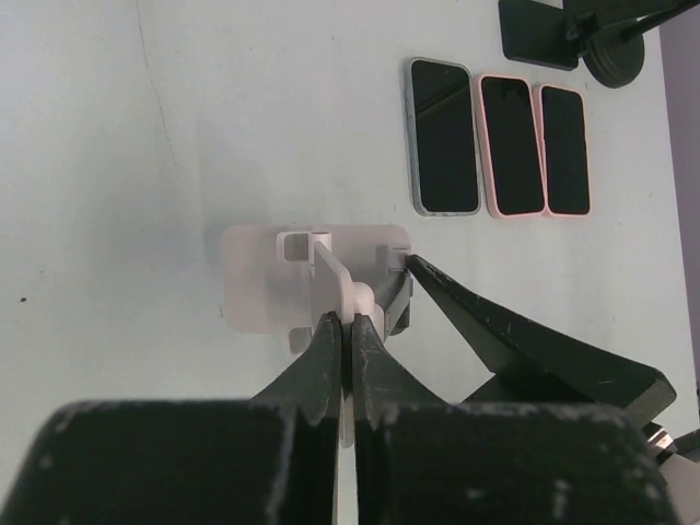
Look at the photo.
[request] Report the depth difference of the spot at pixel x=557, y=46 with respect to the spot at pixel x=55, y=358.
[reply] 220 mm
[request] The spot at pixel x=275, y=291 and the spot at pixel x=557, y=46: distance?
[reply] 465 mm
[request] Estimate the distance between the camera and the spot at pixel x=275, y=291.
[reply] 249 mm
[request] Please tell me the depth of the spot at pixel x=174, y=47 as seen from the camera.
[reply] 318 mm
